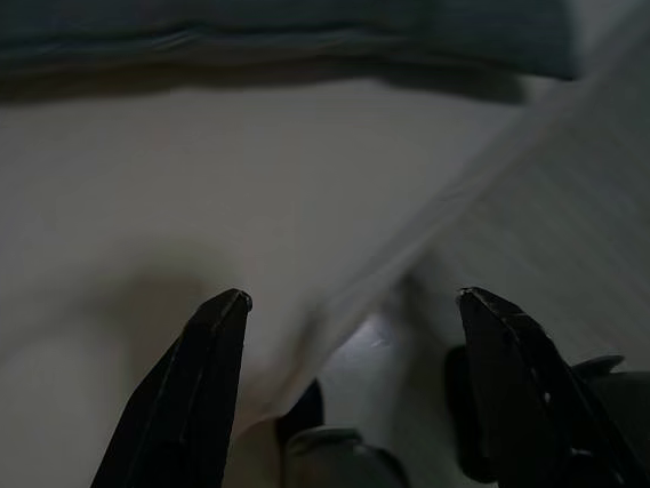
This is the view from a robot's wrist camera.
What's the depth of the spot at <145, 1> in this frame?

The spot at <145, 1> is at a depth of 18.0cm.

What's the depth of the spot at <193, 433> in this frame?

The spot at <193, 433> is at a depth of 7.2cm.

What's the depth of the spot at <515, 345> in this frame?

The spot at <515, 345> is at a depth of 8.3cm.

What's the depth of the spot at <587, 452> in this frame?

The spot at <587, 452> is at a depth of 6.5cm.

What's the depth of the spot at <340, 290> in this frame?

The spot at <340, 290> is at a depth of 21.5cm.

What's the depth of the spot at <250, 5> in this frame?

The spot at <250, 5> is at a depth of 18.8cm.

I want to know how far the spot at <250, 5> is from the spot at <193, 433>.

The spot at <193, 433> lies at a distance from the spot at <250, 5> of about 17.1cm.

